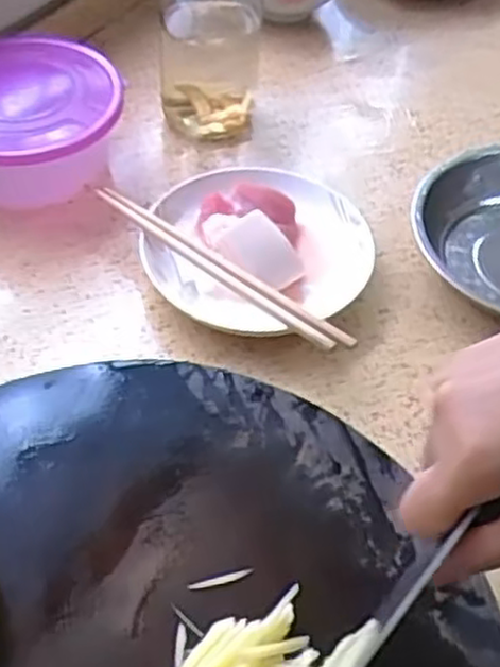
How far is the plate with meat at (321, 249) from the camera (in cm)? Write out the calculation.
Opposite edges: (137, 250), (376, 250)
Physical size: about 18.4 cm
Size in pixels = 376 - 137 = 239 px
Focal length: about 800 px
Depth = focal length * physical size / size in pixels = 800 * 18.4 / 239 = 61.6 cm
